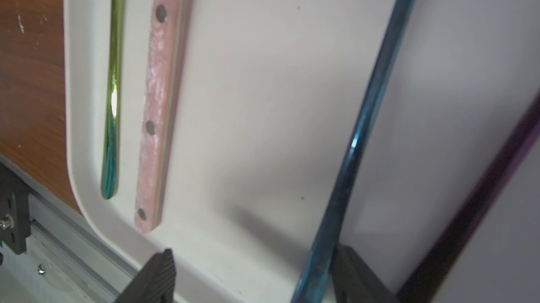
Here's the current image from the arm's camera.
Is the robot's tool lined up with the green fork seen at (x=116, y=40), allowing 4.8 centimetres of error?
No
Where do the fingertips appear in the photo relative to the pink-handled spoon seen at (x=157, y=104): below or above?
Below
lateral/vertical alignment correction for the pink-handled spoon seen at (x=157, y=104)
3.4 centimetres left; 4.1 centimetres up
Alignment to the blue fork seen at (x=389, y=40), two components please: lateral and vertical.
4.1 centimetres right; 7.2 centimetres up
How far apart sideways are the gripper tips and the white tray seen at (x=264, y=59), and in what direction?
0.9 centimetres right
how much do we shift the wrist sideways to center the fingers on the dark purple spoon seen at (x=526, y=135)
7.2 centimetres right
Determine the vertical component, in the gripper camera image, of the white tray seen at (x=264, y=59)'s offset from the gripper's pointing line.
6.1 centimetres up
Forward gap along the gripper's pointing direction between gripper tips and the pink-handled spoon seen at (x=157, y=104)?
3.9 centimetres
